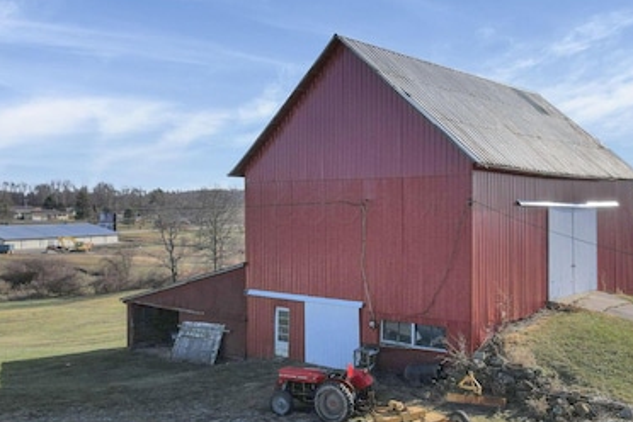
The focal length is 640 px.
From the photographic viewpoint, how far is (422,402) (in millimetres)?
15500

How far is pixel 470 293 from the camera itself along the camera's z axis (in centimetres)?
1699

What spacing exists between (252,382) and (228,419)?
12.5 ft

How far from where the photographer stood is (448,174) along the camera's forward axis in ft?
58.0

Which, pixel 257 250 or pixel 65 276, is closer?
pixel 257 250

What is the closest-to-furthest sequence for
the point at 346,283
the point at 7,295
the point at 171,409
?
the point at 171,409, the point at 346,283, the point at 7,295

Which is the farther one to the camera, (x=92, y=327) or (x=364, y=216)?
(x=92, y=327)

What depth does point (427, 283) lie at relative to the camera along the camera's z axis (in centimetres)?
1805

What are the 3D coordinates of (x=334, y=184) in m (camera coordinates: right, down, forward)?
(0.61, -0.86, 20.73)

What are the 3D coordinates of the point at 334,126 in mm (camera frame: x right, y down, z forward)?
(611, -2733, 20781)

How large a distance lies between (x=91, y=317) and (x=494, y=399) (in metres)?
37.3

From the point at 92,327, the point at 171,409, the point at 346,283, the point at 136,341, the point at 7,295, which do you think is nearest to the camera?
the point at 171,409

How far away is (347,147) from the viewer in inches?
802

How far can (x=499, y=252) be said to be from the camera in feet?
59.2

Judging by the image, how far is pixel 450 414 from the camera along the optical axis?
1339 cm

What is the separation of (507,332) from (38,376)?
1664 centimetres

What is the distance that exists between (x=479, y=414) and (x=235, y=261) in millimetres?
51659

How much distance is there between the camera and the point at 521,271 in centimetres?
1893

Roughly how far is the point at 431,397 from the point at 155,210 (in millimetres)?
61937

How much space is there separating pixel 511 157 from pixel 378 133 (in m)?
4.09

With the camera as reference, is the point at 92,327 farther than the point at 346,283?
Yes

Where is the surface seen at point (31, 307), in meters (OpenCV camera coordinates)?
(-22.68, 7.70, 53.96)

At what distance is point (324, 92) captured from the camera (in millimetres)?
21045
